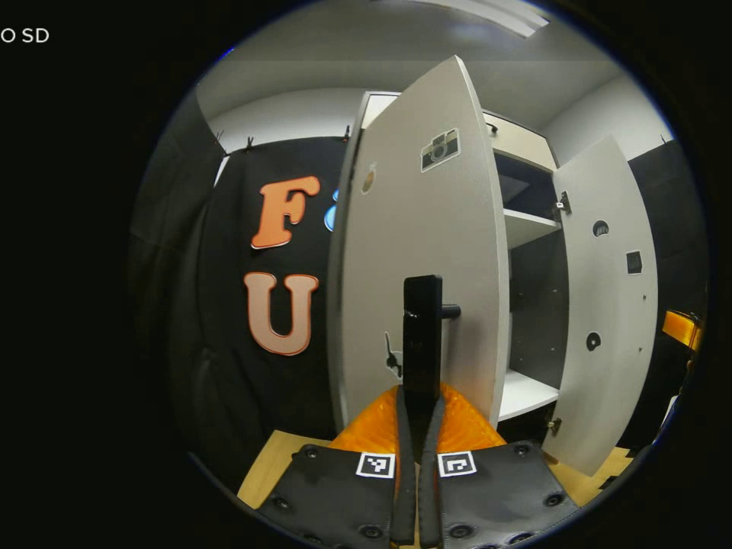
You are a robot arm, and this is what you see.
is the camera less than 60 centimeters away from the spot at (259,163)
nope
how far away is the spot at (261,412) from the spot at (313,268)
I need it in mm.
Looks like 638 millimeters.
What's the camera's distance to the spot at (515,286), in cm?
The depth is 47.9 centimeters.
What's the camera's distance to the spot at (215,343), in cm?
About 71.4 centimeters.
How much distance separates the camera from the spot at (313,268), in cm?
Around 72.9 centimeters.
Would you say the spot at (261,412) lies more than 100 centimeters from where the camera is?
nope
